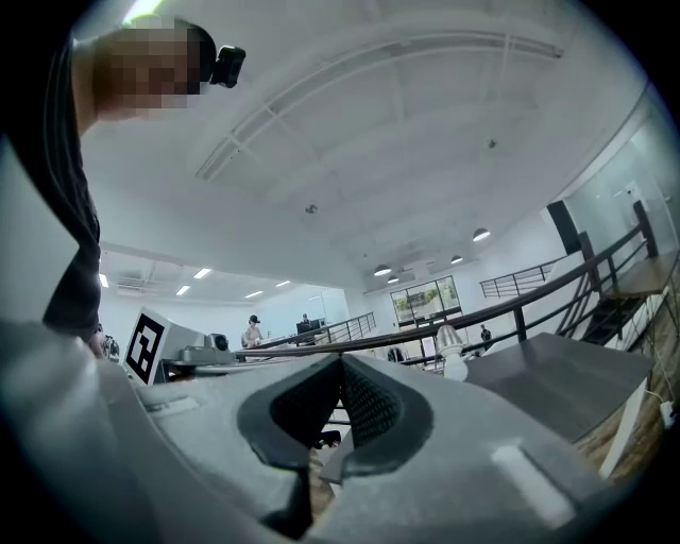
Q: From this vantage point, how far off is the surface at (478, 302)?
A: 218.7 in.
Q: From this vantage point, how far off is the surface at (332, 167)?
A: 97.5 in.
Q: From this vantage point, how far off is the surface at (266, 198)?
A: 107.3 in.
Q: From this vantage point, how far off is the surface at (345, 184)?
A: 114.7 in.
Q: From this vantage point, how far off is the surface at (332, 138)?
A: 77.3 in.
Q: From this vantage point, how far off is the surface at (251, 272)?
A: 94.5 in.
